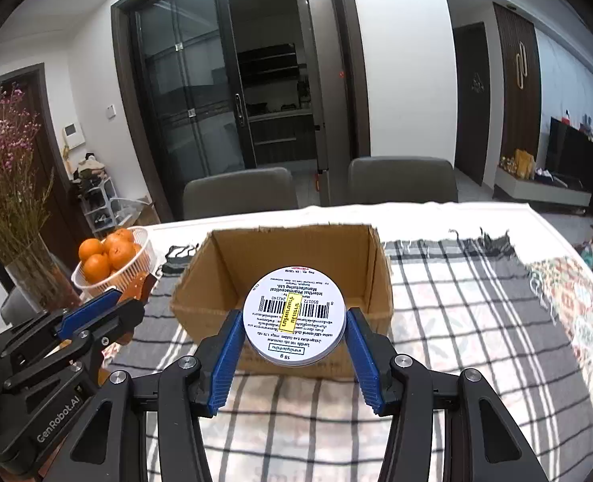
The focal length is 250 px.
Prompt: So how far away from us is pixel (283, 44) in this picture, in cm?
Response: About 254.9 cm from the camera.

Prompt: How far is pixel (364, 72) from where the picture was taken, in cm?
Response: It's 109.4 cm away.

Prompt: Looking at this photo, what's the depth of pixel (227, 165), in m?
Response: Maybe 1.596 m.

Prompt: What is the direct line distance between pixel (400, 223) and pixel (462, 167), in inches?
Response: It's about 122.7 in.

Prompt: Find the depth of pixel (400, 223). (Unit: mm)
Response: Somewhere near 583 mm.

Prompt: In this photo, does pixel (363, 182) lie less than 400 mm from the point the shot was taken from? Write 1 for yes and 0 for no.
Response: 0

